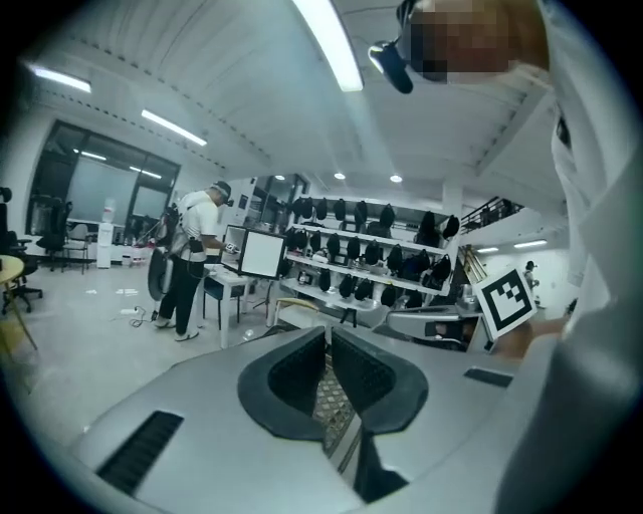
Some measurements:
camera proximity the spot at pixel x=323, y=246 vs the spot at pixel x=257, y=259 = spot at pixel x=257, y=259
camera-to-spot at pixel x=432, y=237 distance (centimeters) = 141
the spot at pixel x=296, y=120/the spot at pixel x=240, y=264 closer to camera = spot at pixel x=240, y=264
the spot at pixel x=241, y=135 depth estimate (centimeters) = 205
point-to-point distance the spot at pixel x=257, y=259–the spot at pixel x=240, y=264 (centimeters) = 17
3D dist the spot at pixel x=296, y=120 to the spot at pixel x=306, y=222 (centimeters) = 147
the spot at pixel x=306, y=222 distance to camera (centimeters) = 201
